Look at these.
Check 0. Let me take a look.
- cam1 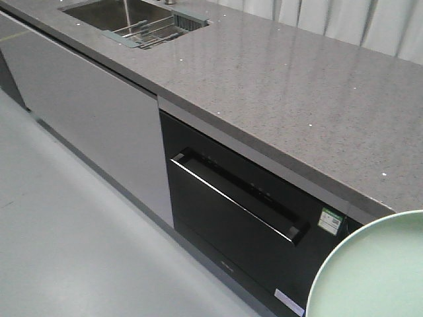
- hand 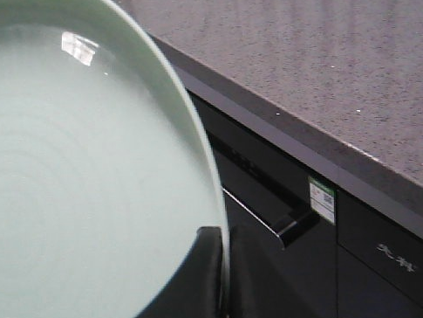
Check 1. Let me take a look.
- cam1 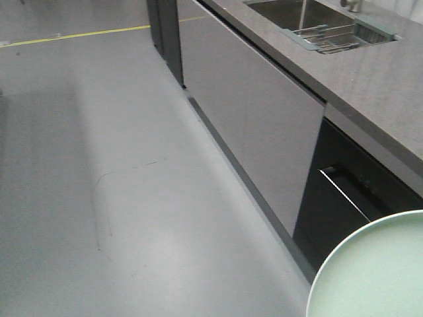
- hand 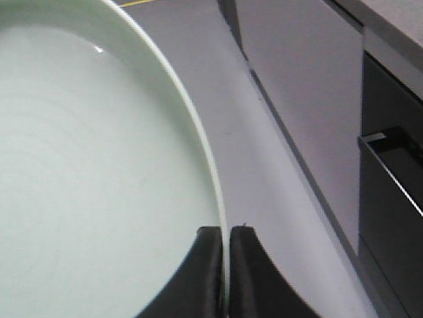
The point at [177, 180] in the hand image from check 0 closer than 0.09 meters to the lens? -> No
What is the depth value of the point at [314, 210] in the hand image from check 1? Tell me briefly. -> 1.34 meters, roughly.
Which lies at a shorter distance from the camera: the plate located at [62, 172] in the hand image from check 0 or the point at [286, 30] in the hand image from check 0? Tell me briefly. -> The plate located at [62, 172] in the hand image from check 0 is nearer the lens.
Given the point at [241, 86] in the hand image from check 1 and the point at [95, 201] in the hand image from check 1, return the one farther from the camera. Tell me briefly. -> The point at [241, 86] in the hand image from check 1, I'd say.
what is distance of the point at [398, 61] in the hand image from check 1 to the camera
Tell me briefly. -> That's 0.68 meters.
